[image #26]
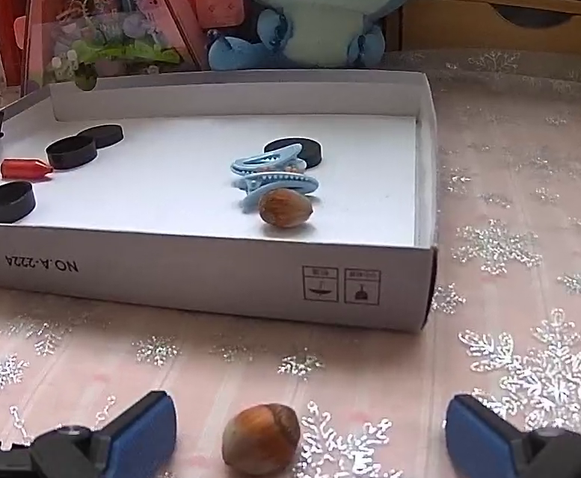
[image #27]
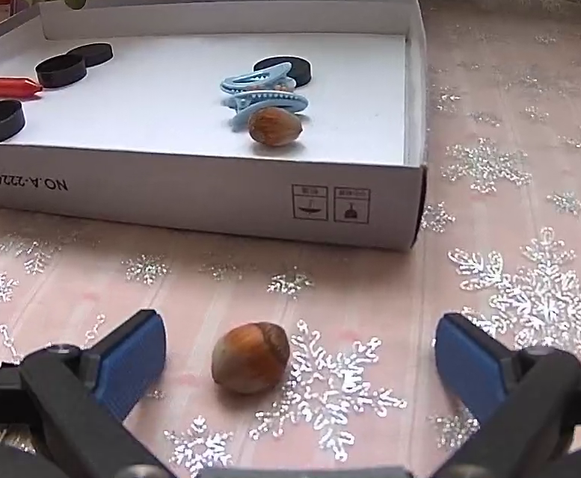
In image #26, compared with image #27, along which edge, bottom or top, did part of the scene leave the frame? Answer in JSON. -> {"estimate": "bottom"}
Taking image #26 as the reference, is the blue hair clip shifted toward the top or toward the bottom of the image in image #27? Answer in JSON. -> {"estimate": "toward the top"}
